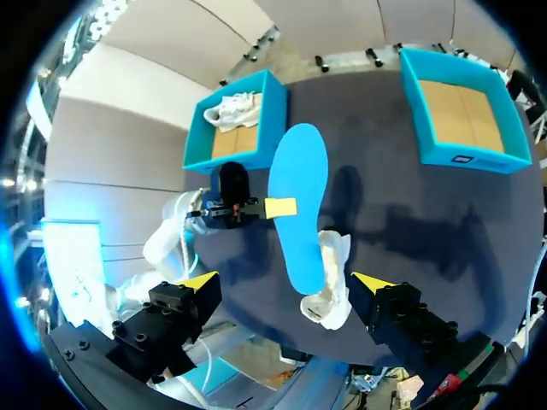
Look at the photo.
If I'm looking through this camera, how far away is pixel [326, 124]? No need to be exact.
492 mm

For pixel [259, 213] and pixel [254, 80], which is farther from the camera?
pixel [254, 80]

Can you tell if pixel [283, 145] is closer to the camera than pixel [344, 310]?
yes

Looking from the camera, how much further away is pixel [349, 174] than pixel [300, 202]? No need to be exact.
225 mm

